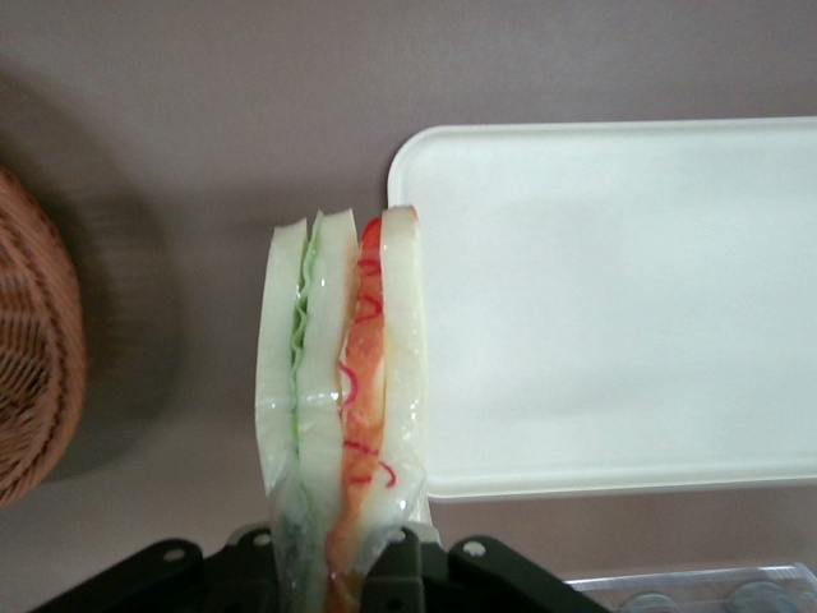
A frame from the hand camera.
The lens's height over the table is 31.5 centimeters.
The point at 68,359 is 5.9 centimeters above the table.
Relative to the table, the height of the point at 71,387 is 5.8 centimeters.
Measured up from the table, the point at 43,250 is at 5.8 centimeters.
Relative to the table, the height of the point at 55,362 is 6.0 centimeters.
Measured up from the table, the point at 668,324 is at 0.0 centimeters.
